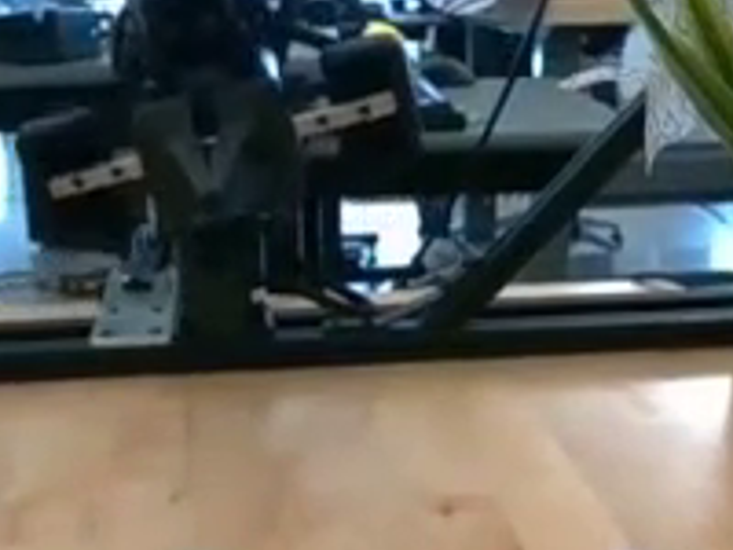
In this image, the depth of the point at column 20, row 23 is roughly fifty-three inches.
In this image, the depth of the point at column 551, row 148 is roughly fifty-two inches.
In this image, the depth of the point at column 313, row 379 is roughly twenty-nine inches.
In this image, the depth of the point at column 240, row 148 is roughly twenty-two inches.
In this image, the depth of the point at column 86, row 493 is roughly twenty-three inches.
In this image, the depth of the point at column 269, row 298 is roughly thirty-one inches.
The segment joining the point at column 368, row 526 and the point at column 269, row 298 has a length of eleven inches.
